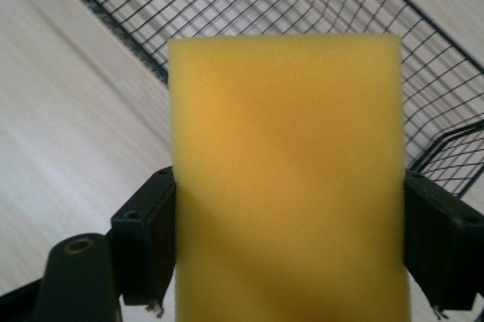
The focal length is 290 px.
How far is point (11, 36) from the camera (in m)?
0.246
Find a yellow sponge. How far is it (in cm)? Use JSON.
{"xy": [287, 112], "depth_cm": 8.0}
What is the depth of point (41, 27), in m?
0.248
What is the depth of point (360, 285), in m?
0.082
